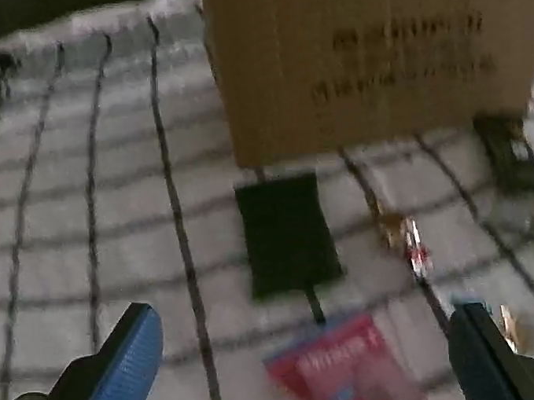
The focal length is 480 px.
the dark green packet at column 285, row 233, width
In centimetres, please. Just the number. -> 4.8
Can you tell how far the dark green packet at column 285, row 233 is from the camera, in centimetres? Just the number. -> 27.5
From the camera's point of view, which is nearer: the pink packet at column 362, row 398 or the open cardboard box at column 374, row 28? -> pink packet
